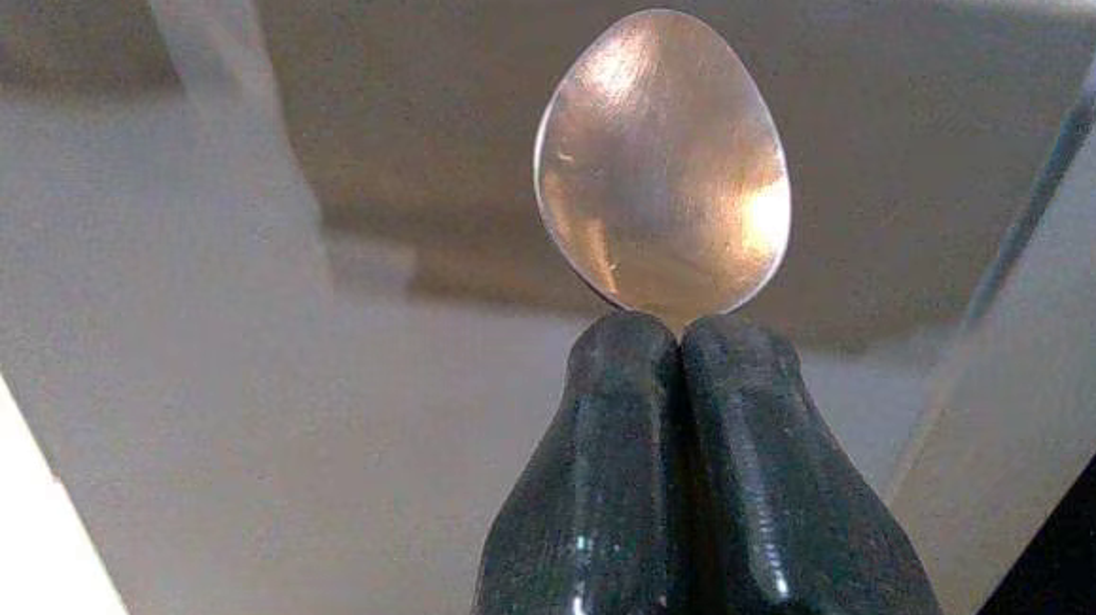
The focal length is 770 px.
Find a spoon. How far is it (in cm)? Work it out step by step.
Position in the image: (663, 188)
Endpoints: (582, 54), (746, 299)
Apparent size = √((746 − 582)² + (299 − 54)²) = 295 px
Physical size ≈ 5.1 cm
Distance from the camera = focal length × physical size / apparent size = 770 × 5.1 / 295 = 13.3 cm
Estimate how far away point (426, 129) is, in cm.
30.6
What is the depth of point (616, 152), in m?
0.130
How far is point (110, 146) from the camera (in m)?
0.325
